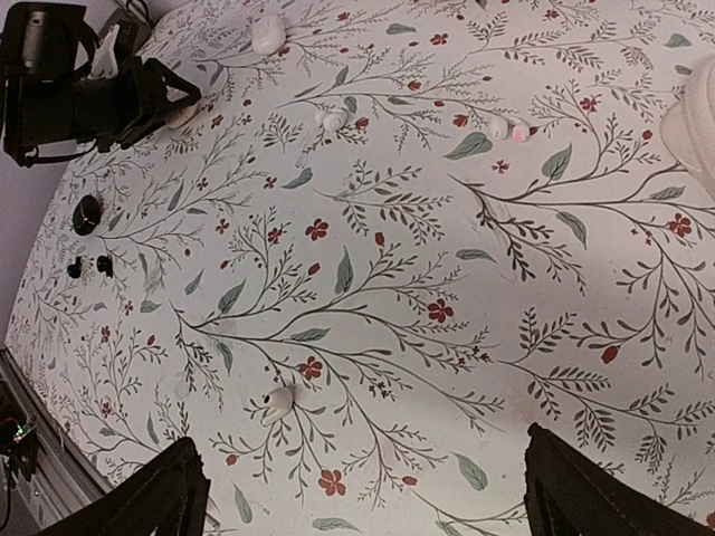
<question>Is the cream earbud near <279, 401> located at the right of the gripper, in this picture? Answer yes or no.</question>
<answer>no</answer>
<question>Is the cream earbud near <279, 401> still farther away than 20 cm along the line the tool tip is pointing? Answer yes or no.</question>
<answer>no</answer>
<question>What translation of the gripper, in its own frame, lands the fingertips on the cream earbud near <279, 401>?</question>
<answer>left: 5.0 cm, down: 8.2 cm and forward: 10.3 cm</answer>
